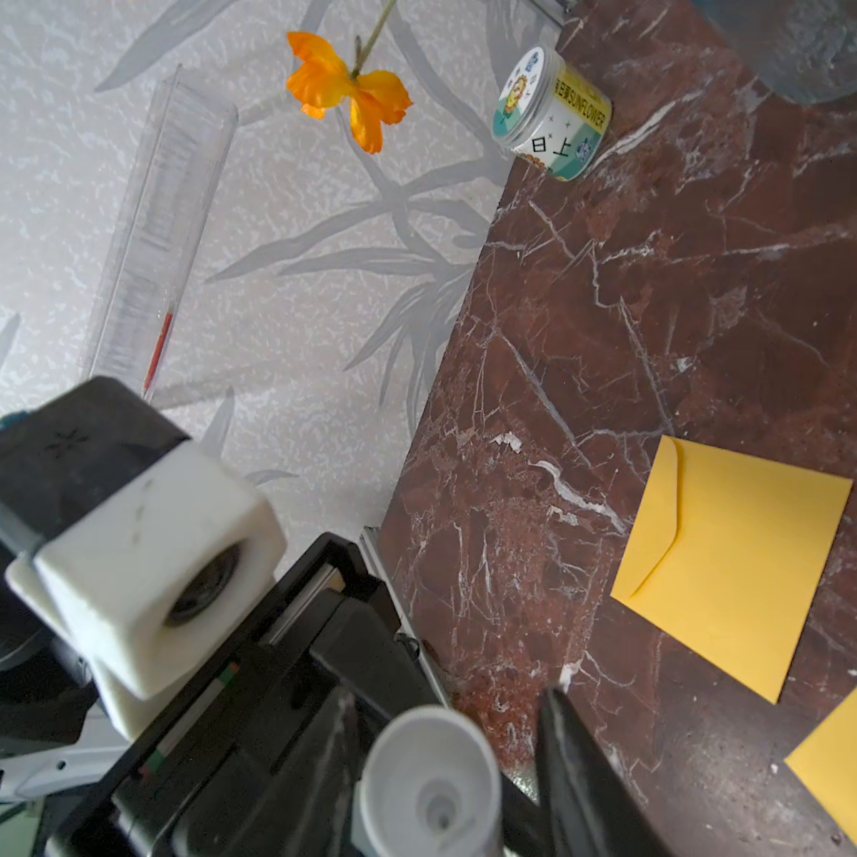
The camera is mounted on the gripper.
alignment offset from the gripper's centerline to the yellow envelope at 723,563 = Right 15.9cm / down 9.8cm.
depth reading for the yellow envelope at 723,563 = 27.6cm.
